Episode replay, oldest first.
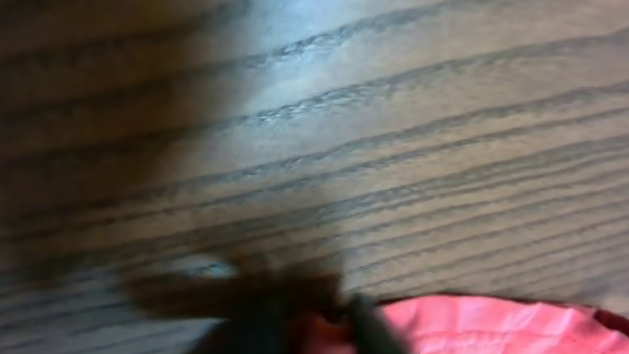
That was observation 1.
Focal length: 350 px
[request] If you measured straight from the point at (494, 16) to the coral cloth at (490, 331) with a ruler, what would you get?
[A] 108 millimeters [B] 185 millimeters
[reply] [A]
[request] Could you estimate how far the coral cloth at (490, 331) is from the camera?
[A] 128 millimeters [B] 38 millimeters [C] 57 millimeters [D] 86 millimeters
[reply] [A]
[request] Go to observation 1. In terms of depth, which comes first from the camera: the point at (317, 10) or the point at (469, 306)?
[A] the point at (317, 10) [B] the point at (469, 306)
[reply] [A]
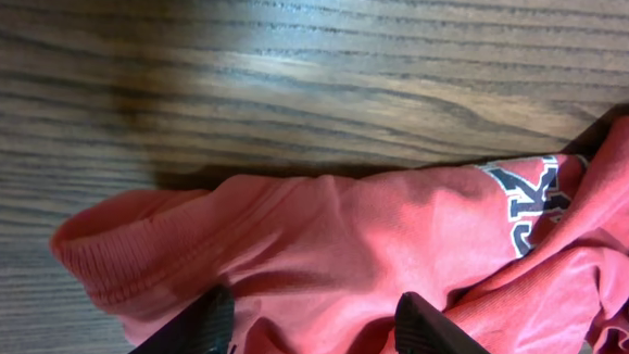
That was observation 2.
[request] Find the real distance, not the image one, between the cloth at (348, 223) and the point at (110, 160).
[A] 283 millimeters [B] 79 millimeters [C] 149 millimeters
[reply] [B]
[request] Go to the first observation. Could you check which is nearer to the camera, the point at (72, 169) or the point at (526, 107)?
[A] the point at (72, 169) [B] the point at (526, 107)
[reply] [A]
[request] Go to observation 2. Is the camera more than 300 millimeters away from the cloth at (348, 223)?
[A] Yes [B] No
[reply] [B]
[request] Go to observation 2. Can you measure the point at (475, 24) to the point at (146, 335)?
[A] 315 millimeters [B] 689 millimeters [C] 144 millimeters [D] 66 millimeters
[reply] [C]
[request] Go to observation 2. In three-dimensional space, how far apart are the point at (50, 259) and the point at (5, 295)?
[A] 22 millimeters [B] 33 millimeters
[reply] [A]
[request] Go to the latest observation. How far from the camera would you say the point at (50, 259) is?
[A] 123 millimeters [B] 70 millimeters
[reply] [A]
